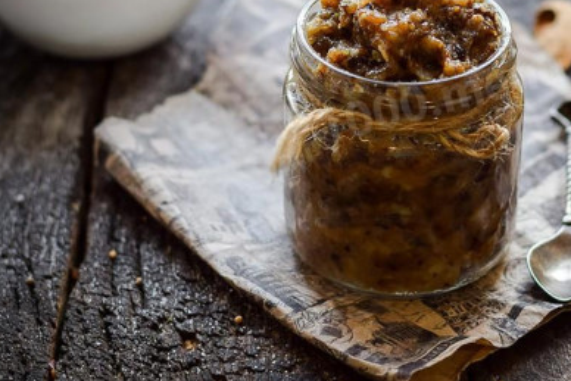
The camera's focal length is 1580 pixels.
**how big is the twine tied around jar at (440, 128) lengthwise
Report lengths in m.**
Along its longest axis, the twine tied around jar at (440, 128) measures 0.061 meters.

